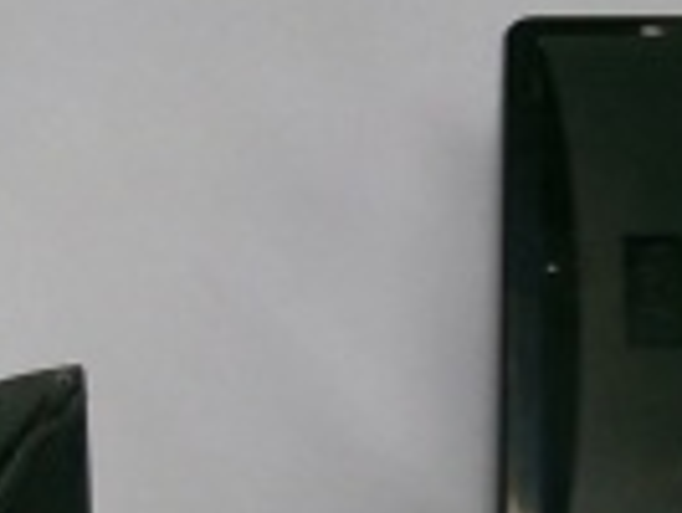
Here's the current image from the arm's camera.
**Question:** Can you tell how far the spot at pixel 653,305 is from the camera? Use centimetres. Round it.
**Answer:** 17cm

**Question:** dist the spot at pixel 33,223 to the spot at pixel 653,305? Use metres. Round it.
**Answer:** 0.13m

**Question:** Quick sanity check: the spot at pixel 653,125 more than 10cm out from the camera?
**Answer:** Yep

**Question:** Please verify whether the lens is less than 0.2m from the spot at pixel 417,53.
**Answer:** Nope

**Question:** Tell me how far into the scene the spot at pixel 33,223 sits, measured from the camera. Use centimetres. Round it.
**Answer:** 23cm

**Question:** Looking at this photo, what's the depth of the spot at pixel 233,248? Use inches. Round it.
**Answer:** 9in

